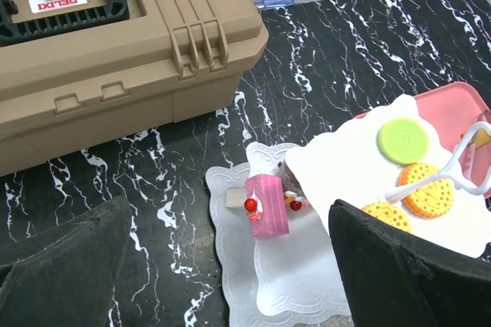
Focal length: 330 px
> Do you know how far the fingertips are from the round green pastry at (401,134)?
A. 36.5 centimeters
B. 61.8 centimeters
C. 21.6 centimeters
C. 21.6 centimeters
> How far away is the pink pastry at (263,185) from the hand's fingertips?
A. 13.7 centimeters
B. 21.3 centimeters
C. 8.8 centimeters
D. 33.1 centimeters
B. 21.3 centimeters
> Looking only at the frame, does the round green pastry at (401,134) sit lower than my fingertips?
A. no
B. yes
A. no
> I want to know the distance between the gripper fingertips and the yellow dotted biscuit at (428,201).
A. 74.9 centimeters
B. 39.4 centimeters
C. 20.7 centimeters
C. 20.7 centimeters
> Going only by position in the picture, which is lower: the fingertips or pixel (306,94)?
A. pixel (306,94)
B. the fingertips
B. the fingertips
